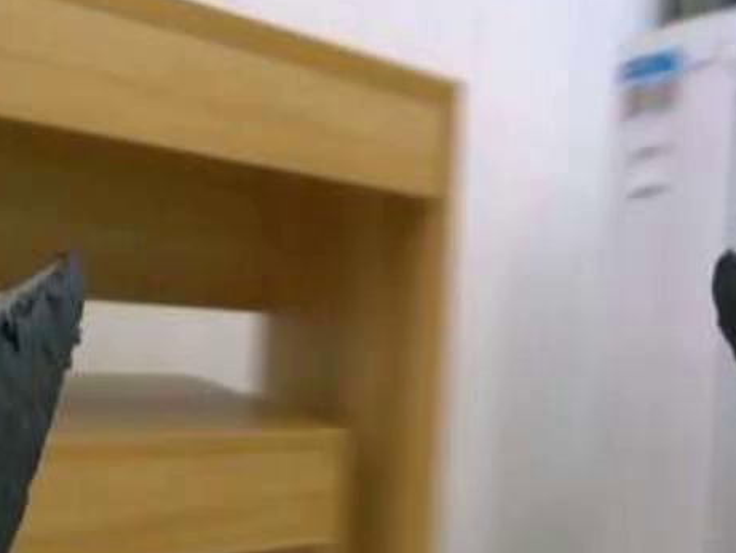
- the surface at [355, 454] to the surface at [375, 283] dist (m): 0.14
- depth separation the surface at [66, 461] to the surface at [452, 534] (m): 1.10
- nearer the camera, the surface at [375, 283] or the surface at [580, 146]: surface at [375, 283]
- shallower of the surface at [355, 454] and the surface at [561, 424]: surface at [355, 454]
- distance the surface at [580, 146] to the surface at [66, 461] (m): 1.54
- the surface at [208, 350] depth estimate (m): 1.32
